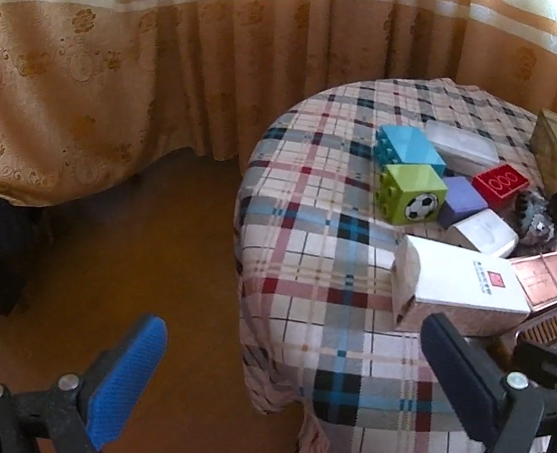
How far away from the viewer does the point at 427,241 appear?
0.483ft

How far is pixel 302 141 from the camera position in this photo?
26.7 centimetres

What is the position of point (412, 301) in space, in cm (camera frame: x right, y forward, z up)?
(5.9, 12.5, -3.3)

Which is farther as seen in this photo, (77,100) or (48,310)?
(48,310)

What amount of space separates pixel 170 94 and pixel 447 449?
1.242 metres

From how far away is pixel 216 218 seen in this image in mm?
1089

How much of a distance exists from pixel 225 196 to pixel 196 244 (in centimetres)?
24.4

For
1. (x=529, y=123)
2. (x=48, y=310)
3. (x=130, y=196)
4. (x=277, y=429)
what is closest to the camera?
(x=529, y=123)

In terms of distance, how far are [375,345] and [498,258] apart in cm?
9.2

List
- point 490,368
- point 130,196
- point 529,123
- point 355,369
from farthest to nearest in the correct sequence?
point 130,196
point 529,123
point 355,369
point 490,368

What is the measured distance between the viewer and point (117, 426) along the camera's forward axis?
0.064m

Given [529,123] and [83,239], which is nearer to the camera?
[529,123]

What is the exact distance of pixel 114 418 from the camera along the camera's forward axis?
0.064m

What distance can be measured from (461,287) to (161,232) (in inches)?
41.54

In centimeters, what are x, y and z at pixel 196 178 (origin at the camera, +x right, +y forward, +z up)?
(-34.1, 124.2, 19.8)

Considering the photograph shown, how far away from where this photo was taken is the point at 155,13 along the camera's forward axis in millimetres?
838

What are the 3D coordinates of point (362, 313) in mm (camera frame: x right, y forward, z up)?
(42, 147, -44)

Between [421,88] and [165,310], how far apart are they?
2.770 feet

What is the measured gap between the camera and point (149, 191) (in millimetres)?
1195

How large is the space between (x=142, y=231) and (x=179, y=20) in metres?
0.765

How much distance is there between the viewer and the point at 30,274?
2.905 feet

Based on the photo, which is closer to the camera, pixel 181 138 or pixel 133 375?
pixel 133 375

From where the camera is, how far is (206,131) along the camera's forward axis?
3.828ft
